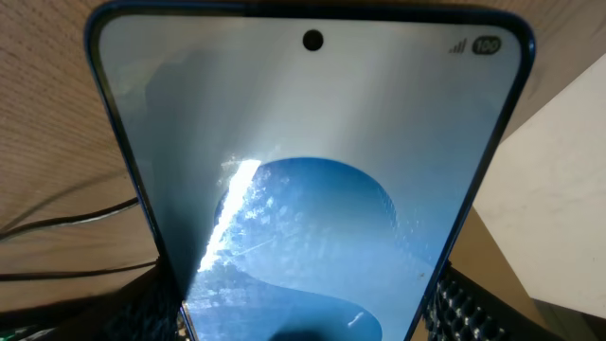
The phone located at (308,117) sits 5 cm from the gripper's fingertips.
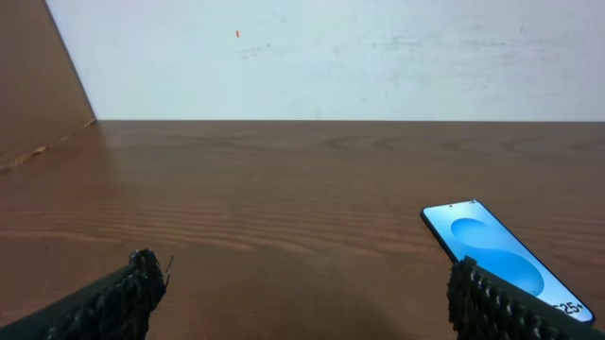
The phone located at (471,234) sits 28 cm from the gripper's fingertips.
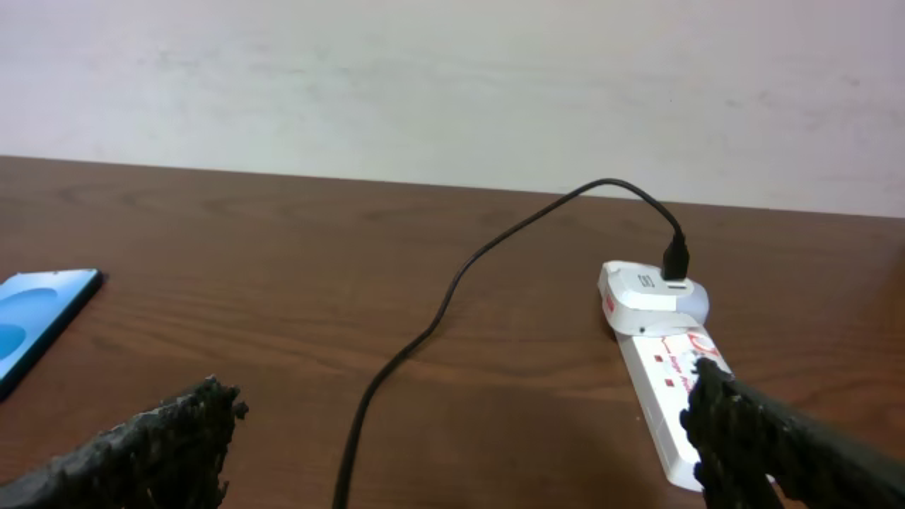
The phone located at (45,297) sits 43 cm from the gripper's fingertips.
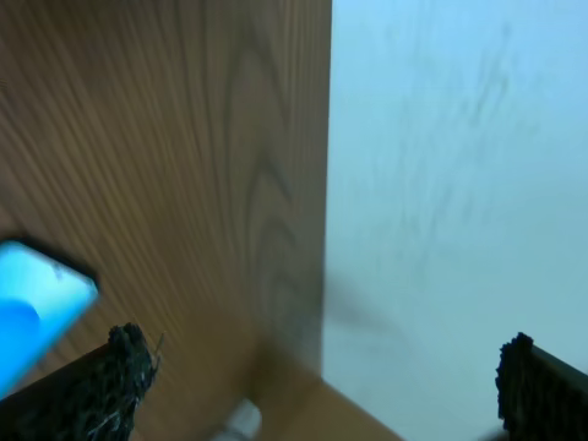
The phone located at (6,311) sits 21 cm from the gripper's fingertips.
